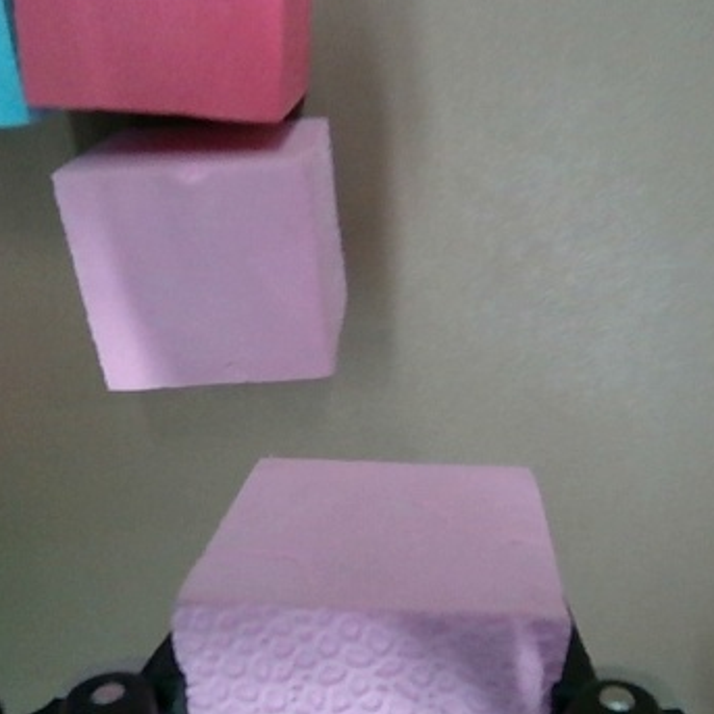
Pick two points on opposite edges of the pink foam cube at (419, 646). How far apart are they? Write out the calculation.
Real span ≈ 6.0 cm
Edge pixels: (175, 646), (565, 646)
Span in the image = 565 − 175 = 390 px
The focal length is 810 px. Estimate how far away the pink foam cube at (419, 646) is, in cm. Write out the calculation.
Depth = focal length × real span ÷ span in the image = 810 × 6.0 ÷ 390 = 12.5 cm
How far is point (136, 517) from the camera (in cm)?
30.2
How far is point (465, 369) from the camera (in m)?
0.283
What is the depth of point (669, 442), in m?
0.300
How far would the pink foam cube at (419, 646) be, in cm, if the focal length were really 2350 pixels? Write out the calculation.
Depth = focal length × real span ÷ span in the image = 2350 × 6.0 ÷ 390 = 36.2 cm
